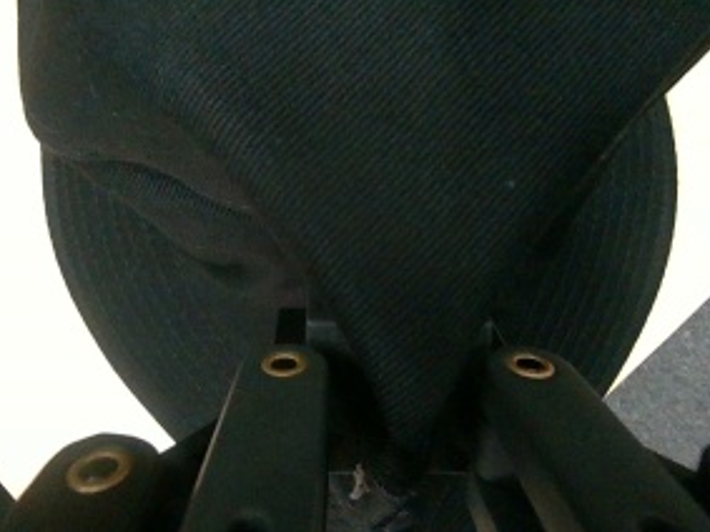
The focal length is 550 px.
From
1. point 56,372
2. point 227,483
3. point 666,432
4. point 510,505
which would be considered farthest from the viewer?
point 666,432

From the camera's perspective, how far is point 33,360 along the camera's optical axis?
0.285 meters

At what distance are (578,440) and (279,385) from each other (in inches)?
1.46

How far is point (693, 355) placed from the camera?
1046 millimetres

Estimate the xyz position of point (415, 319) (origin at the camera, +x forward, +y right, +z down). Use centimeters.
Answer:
(8.4, 0.9, 0.8)

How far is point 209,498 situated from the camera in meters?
0.054

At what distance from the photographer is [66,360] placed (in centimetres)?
28.7

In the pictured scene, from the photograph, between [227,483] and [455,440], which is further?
[455,440]

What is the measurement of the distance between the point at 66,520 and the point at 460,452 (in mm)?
58

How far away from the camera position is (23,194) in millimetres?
287

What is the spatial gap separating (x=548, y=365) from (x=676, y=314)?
288 mm

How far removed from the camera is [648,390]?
3.401 feet

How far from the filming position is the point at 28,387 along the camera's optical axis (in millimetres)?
284

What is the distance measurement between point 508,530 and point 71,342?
0.277 meters

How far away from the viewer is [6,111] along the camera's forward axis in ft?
0.943

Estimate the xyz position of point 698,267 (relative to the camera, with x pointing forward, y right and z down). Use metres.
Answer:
(0.325, 0.197, 0.000)

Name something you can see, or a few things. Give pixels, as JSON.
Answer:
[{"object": "hat", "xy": [355, 144]}]

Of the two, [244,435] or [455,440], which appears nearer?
[244,435]
